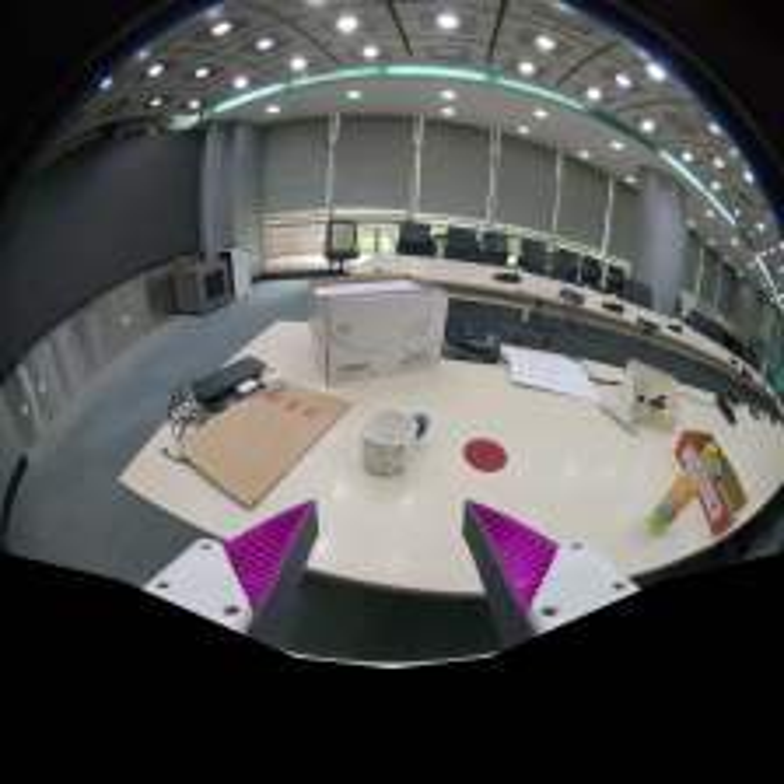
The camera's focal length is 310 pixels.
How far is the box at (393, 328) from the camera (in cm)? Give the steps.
True size ≈ 32.1 cm
Opposite edges: (317, 336), (443, 324)
Apparent size = √((443 − 317)² + (336 − 324)²) = 127 px
Depth = focal length × true size / apparent size = 310 × 32.1 / 127 = 78.4 cm
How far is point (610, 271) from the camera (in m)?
4.939
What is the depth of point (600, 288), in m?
5.031
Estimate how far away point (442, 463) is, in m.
0.557
